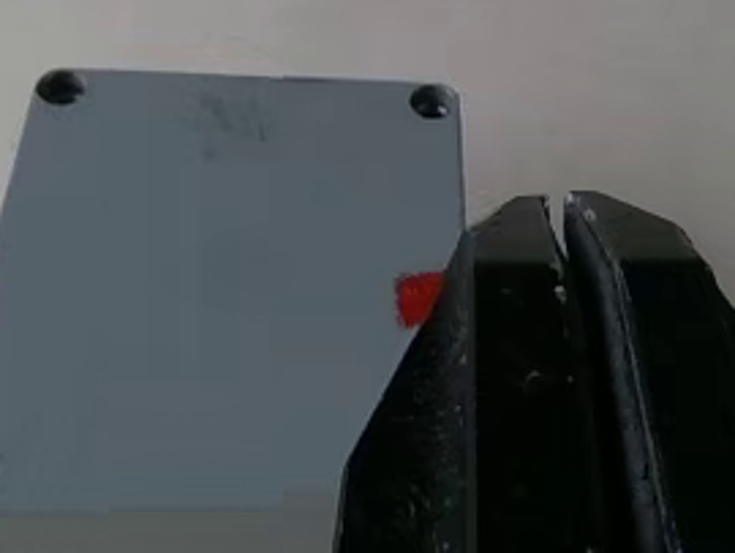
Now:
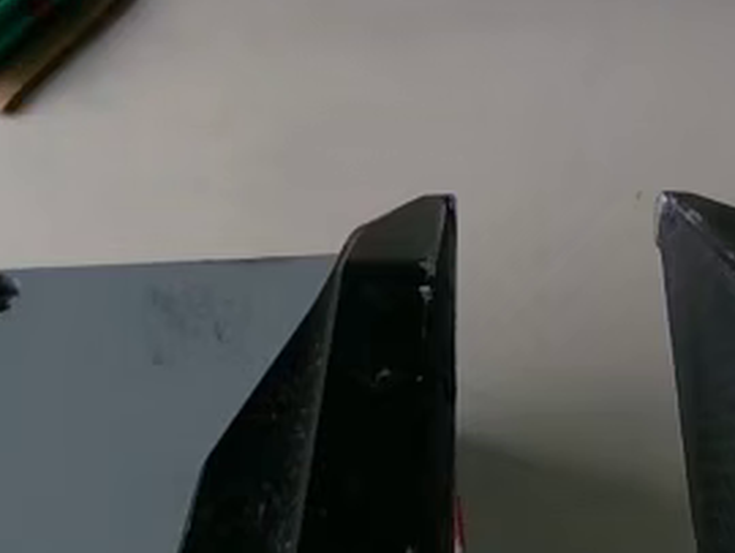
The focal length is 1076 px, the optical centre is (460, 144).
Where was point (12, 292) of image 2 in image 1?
[78, 90]
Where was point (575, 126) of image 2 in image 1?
[593, 15]
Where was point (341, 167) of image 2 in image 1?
[372, 32]
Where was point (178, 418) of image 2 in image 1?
[224, 203]
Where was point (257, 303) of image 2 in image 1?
[298, 114]
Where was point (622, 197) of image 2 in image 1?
[630, 82]
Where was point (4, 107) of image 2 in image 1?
out of view
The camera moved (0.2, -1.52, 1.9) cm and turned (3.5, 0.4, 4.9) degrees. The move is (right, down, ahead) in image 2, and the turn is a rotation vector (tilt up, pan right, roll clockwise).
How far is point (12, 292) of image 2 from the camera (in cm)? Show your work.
In image 1: (78, 90)
Lens distortion: small
Without the rotation = (78, 90) rotated by (-3.5, -0.4, -4.9) degrees = (69, 189)
Shift in y = 189 - 292 = -103 px
Pixels from centre = 189 - 144 = 45 px
Depth = (focal length * move down - pixels from centre * move ahead) / shift = (1076 * (-1.52) - 45 * 1.9) / (-103) = (-1635.52 - 85.5) / (-103) = -1721.02 / (-103) = 16.7 cm
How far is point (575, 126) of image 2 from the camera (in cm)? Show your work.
In image 1: (593, 15)
Lens distortion: small
Without the rotation = (593, 15) rotated by (-3.5, -0.4, -4.9) degrees = (576, 71)
Shift in y = 71 - 126 = -55 px
Pixels from centre = 71 - 144 = -73 px
Depth = (focal length * move down - pixels from centre * move ahead) / shift = (1076 * (-1.52) - (-73) * 1.9) / (-55) = (-1635.52 - (-138.7)) / (-55) = -1496.82 / (-55) = 27.2 cm
